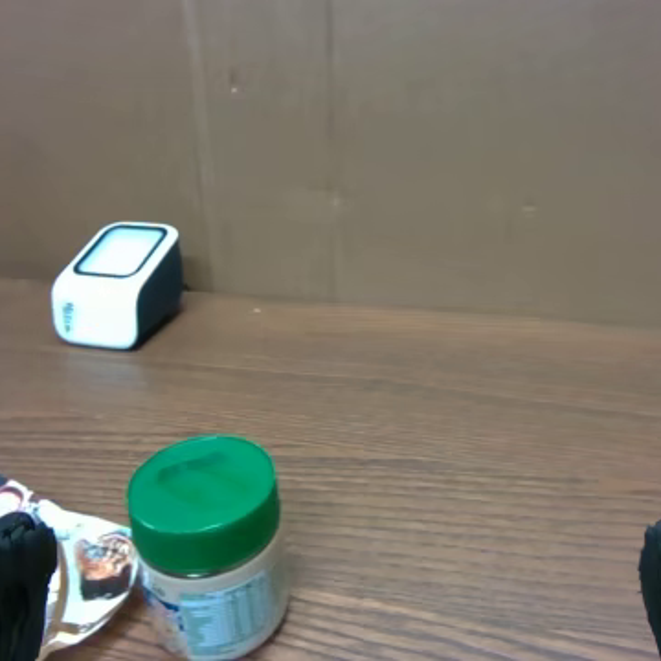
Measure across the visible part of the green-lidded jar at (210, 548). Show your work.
Actual span ≈ 5.9 cm
Edge pixels: (141, 558), (281, 538)
Span in the image = sqrt((281 - 141)^2 + (558 - 538)^2) = 141 px
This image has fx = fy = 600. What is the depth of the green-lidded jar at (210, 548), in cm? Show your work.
Distance from the camera = focal length * actual span / span in the image = 600 * 5.9 / 141 = 25.1 cm
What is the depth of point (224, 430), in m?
0.439
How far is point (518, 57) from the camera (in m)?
0.522
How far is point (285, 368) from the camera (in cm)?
52.5
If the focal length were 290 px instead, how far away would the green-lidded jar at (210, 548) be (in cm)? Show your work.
Distance from the camera = focal length * actual span / span in the image = 290 * 5.9 / 141 = 12.1 cm
